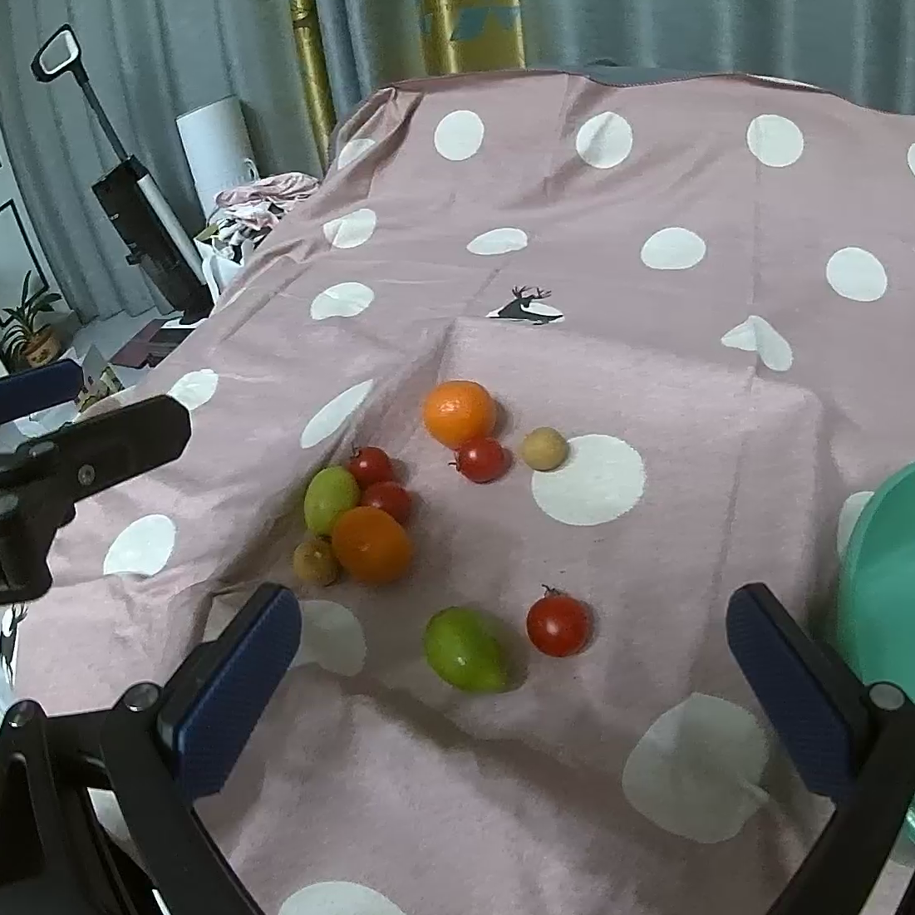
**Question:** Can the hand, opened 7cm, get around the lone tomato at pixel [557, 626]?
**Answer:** yes

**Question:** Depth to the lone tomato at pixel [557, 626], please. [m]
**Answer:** 0.221m

